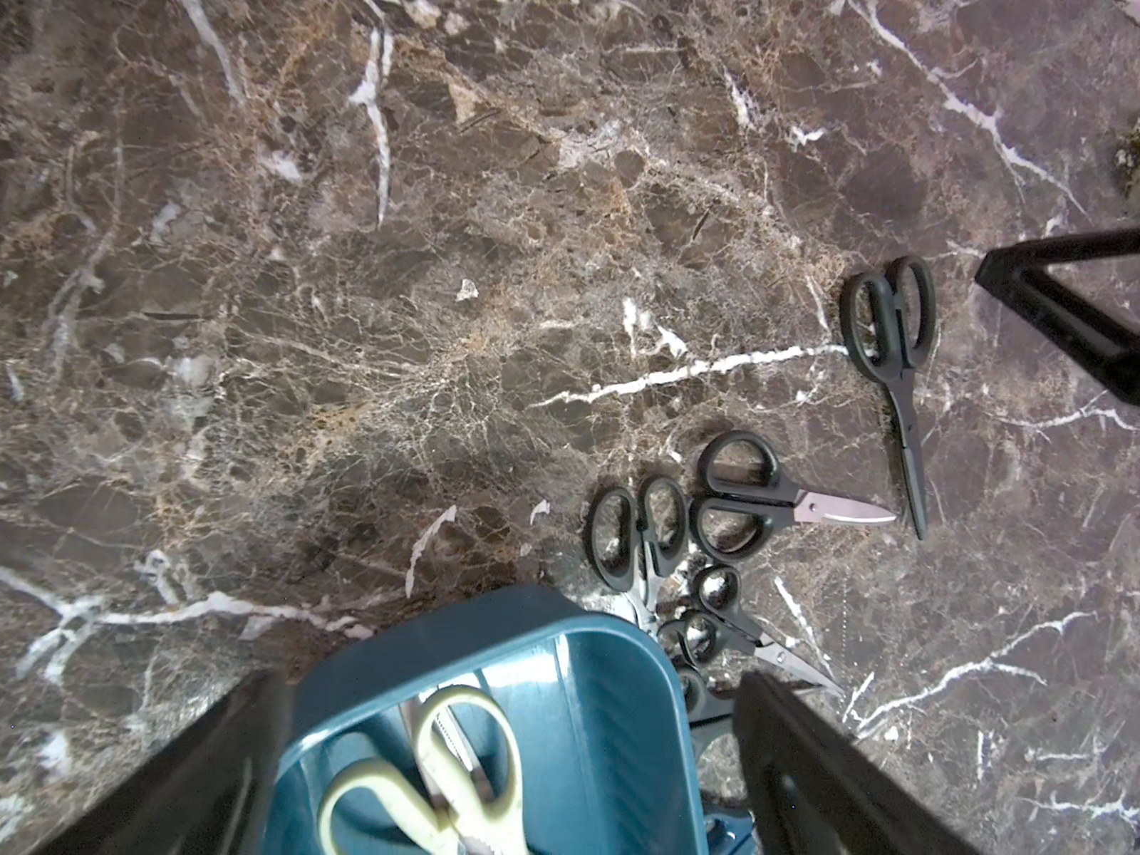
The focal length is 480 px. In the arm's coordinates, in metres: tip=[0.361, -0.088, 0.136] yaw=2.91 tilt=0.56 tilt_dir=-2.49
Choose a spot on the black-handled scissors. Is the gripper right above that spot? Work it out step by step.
Black-handled scissors: at (902, 354)
Where the gripper would land: (404, 538)
Gap right in the picture ≈ 0.303 m
Gap up in the picture ≈ 0.082 m
Picture right, in the arm's axes = (cos(yaw), sin(yaw)) = (cos(2.91), sin(2.91)) = (-0.973, 0.230)
Picture up, in the arm's axes = (-sin(yaw), cos(yaw)) = (-0.230, -0.973)
Move = gap right · picture right + gap up · picture up = 0.303 · (-0.973, 0.230) + 0.082 · (-0.230, -0.973) = (-0.314, -0.010) m
Target = tip + move = (0.361, -0.088) + (-0.314, -0.010) = (0.047, -0.098) m
Distance to move = √((-0.314)² + (-0.010)²) = 0.314 m
Lined up (within 0.02 m)? 0.314 ≥ 0.02, so no
